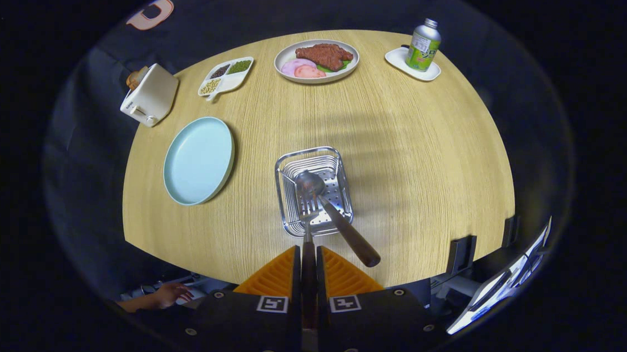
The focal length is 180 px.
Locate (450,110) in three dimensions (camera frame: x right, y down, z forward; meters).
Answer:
(0.298, -0.161, 0.284)

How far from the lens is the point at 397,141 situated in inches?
11.38

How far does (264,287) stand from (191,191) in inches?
13.12

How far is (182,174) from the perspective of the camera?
335 millimetres

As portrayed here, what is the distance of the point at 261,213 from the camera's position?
0.971 ft

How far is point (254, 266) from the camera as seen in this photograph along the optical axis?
0.908 feet

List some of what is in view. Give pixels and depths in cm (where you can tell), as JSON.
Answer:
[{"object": "divided dish", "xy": [226, 76], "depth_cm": 39.2}, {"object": "wire cutlery holder", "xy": [314, 190]}, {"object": "white tray", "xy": [398, 59], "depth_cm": 32.6}, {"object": "table", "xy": [425, 152], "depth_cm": 27.6}, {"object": "fork", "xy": [307, 229]}, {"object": "spoon", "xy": [336, 213]}]

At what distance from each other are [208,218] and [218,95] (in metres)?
0.355

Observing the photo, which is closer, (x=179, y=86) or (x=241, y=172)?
(x=241, y=172)

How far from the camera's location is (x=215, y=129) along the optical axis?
342 mm

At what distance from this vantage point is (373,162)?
0.942 ft

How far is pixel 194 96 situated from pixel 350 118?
18.56 inches

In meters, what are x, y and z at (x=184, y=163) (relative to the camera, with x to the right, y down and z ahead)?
(-0.295, -0.034, 0.341)

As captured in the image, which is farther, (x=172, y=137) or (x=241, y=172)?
(x=172, y=137)

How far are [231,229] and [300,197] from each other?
15.3 centimetres

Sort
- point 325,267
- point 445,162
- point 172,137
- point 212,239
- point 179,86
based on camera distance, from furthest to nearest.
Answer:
1. point 179,86
2. point 172,137
3. point 212,239
4. point 445,162
5. point 325,267

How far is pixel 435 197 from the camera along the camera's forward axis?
0.840 feet

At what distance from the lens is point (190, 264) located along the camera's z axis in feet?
0.971
